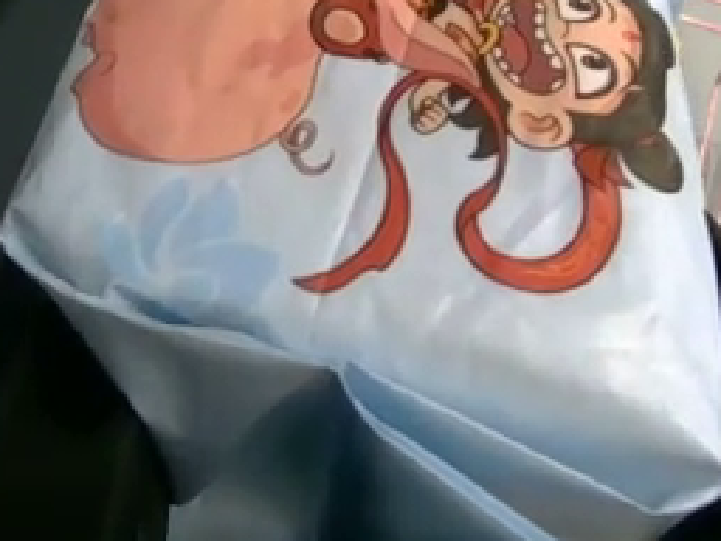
distance point [80, 243] and point [130, 353]
Give it in inches. Answer: Approx. 0.5 in
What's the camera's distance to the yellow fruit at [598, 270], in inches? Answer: I don't see the yellow fruit anywhere in the frame.
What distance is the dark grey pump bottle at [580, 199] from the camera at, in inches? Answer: The camera can't see the dark grey pump bottle from here.
Where in the image can you see the pack? Answer: [406, 153]
Can you estimate how far point [635, 35] is from point [581, 229], in inches? Answer: Approx. 0.9 in
